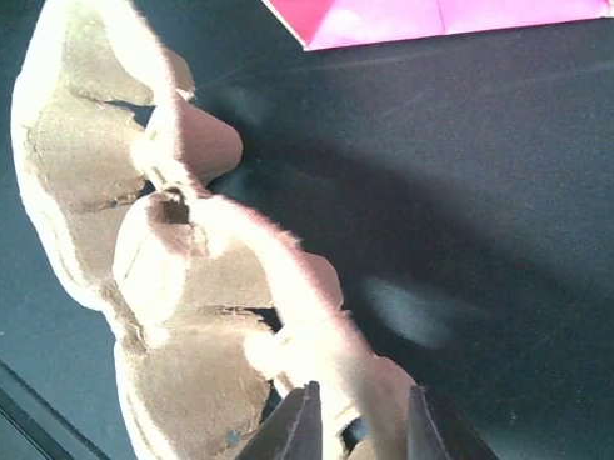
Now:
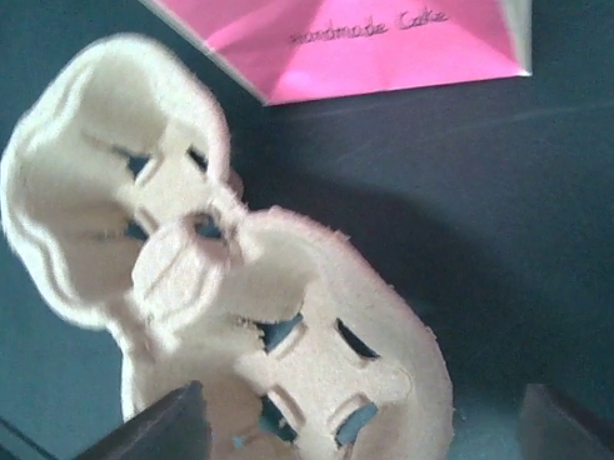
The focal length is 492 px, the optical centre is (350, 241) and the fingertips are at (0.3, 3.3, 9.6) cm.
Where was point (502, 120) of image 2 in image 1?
[579, 71]
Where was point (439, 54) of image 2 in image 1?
out of view
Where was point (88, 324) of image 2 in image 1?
[88, 304]
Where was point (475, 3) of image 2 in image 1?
out of view
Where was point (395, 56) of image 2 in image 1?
out of view
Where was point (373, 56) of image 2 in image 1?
out of view
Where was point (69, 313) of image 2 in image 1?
[73, 290]
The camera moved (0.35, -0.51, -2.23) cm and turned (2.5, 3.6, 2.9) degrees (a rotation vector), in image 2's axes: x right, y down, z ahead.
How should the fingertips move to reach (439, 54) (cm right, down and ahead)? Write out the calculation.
Match in image 1: out of view, so can't triangulate
Estimated depth ~ 17.6 cm
Right of the camera = (x - centre x) * depth / focal length = (439 - 350) * 17.6 / 492 = 3.2 cm
Down from the camera = (y - centre y) * depth / focal length = (54 - 241) * 17.6 / 492 = -6.7 cm
From the fingertips = (right, down, depth) - fingertips = (3.2, -6.7, 17.6) - (0.3, 3.3, 9.6) = (2.9, -10.0, 8.0) cm
Would the fingertips close on that exact spot? no
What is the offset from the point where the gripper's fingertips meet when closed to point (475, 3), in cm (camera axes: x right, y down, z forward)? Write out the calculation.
Match in image 1: out of view, so can't triangulate
Estimated depth ~ 14.1 cm
Right of the camera = (x - centre x) * depth / focal length = (475 - 350) * 14.1 / 492 = 3.6 cm
Down from the camera = (y - centre y) * depth / focal length = (3 - 241) * 14.1 / 492 = -6.8 cm
From the fingertips = (right, down, depth) - fingertips = (3.6, -6.8, 14.1) - (0.3, 3.3, 9.6) = (3.3, -10.1, 4.5) cm
Would the fingertips close on that exact spot? no
